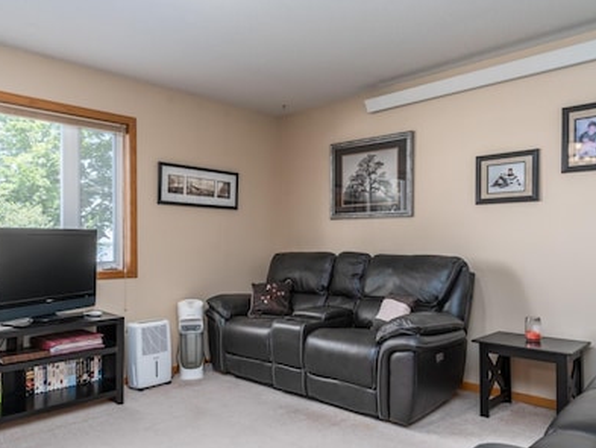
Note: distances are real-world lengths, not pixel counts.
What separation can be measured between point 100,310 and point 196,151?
5.61 feet

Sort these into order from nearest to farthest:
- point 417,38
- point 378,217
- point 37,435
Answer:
1. point 37,435
2. point 417,38
3. point 378,217

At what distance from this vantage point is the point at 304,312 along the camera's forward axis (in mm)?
3749

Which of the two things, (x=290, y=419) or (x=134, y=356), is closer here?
(x=290, y=419)

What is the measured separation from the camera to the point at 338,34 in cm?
316

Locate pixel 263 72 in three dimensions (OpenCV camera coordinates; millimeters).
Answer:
(-291, -1242, 3827)

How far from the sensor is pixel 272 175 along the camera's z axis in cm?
516

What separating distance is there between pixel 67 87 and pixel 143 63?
61cm

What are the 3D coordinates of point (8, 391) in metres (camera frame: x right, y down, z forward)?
(-1.97, 1.14, 3.05)

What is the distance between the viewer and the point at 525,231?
136 inches

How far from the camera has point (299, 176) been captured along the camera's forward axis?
5033 millimetres

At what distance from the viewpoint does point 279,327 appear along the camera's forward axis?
3.53 metres

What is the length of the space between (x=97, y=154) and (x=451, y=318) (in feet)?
9.97

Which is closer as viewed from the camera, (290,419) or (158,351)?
(290,419)

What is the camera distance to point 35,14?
110 inches

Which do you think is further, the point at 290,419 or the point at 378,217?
the point at 378,217

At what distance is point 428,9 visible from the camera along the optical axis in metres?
2.85

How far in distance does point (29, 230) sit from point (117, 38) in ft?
4.65

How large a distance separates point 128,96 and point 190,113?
0.63 meters

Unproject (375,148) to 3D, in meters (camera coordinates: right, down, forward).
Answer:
(0.72, -0.70, 4.36)

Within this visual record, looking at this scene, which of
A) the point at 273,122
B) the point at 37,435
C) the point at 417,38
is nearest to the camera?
the point at 37,435

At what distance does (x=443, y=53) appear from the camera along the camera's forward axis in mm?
3552

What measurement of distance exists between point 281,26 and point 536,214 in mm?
2224
